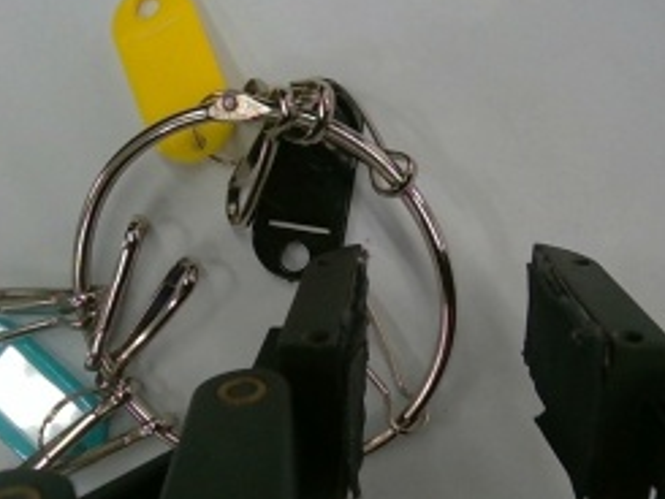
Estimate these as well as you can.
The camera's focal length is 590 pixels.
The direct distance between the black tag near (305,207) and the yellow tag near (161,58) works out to 50 millimetres.
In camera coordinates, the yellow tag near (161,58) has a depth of 147 millimetres.
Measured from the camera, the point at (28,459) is 145 millimetres away.
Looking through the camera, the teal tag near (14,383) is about 153 millimetres away.
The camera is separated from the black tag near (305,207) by 139 millimetres.
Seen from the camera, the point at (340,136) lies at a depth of 117 millimetres.
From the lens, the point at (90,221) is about 144 millimetres away.
